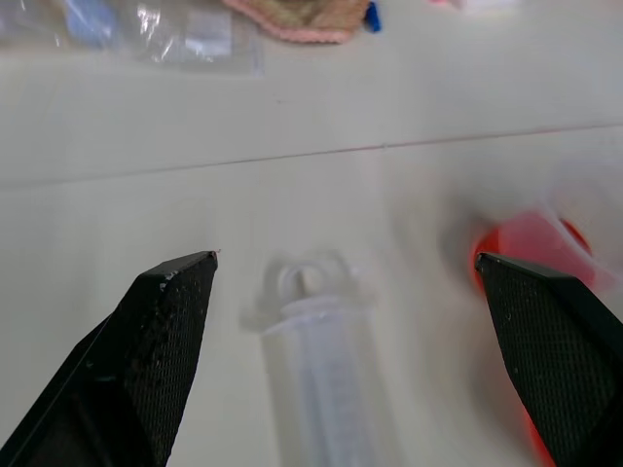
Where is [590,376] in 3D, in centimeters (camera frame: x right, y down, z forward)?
(4.5, 2.3, 6.2)

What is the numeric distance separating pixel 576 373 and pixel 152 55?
0.369 m

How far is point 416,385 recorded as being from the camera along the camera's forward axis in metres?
0.229

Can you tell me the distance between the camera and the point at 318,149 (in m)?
0.309

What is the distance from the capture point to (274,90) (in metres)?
0.334

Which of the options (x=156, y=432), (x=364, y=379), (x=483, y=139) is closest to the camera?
(x=156, y=432)

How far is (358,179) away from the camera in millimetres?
299

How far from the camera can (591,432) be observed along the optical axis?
6.1 cm

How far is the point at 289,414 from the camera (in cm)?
21.3

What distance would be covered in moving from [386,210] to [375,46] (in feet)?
0.644

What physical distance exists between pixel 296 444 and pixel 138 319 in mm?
174

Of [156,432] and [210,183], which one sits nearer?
[156,432]

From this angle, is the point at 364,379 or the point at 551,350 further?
the point at 364,379

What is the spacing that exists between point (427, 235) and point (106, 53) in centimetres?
31.2

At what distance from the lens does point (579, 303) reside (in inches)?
2.67

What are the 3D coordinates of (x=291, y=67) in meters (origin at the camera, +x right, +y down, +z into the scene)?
(-0.019, -0.156, 0.350)

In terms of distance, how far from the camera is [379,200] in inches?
11.45

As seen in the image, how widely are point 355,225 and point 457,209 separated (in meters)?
0.083

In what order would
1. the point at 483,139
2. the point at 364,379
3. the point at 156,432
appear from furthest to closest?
1. the point at 483,139
2. the point at 364,379
3. the point at 156,432

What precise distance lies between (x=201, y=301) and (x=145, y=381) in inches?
1.15

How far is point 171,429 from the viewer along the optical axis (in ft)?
0.232

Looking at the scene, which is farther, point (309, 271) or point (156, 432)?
point (309, 271)

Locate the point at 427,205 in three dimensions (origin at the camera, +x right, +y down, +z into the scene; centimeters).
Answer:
(8.8, -2.4, 29.5)
